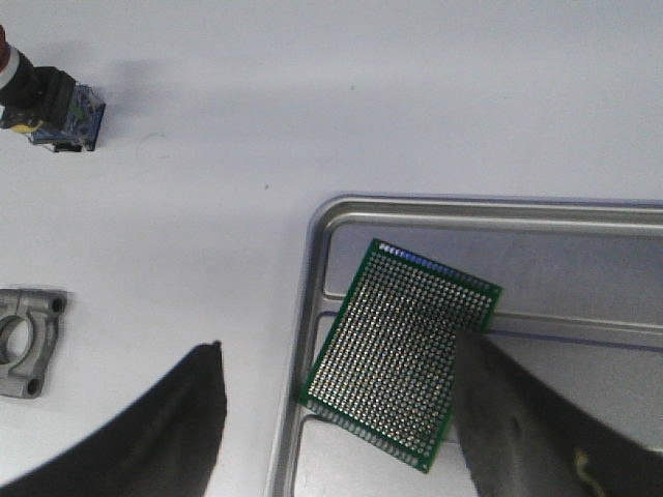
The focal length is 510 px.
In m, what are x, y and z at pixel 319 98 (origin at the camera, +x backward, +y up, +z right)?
(-0.273, 0.074, -0.005)

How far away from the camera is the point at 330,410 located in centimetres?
22.0

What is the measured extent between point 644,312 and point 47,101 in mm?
297

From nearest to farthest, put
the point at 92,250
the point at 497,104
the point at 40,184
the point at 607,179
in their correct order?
the point at 607,179
the point at 497,104
the point at 92,250
the point at 40,184

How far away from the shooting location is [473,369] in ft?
0.328

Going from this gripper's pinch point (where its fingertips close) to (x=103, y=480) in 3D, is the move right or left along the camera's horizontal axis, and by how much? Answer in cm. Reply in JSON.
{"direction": "left", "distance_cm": 3.2}

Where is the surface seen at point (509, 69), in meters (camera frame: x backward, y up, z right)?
(-0.250, 0.081, 0.088)

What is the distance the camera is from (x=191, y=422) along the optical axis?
92 mm

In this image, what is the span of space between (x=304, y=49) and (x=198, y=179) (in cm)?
9.4

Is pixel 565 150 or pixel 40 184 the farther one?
pixel 40 184

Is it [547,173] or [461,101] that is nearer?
[547,173]

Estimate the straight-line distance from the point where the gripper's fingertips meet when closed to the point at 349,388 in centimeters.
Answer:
10.9

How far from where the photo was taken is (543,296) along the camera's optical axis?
21.2 centimetres

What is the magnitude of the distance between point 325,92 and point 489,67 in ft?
0.274

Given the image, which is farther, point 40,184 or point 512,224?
point 40,184

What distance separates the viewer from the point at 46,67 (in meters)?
0.272

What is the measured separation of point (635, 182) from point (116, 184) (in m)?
0.260

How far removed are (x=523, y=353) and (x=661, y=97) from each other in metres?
0.129

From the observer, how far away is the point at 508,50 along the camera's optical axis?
0.831ft

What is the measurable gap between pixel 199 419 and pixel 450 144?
7.40 inches

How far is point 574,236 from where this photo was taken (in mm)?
216

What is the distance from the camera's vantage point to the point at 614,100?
232 mm

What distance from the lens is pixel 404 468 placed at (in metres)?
0.206

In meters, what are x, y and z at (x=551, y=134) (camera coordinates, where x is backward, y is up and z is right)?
(-0.235, 0.047, 0.102)

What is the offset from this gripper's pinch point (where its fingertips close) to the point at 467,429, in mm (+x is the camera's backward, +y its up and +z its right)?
(10, -8, 26)

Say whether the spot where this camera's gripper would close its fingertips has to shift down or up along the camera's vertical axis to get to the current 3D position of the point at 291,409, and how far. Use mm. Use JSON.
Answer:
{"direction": "down", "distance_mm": 43}

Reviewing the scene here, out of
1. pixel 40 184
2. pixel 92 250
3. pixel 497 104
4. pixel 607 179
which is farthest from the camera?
pixel 40 184
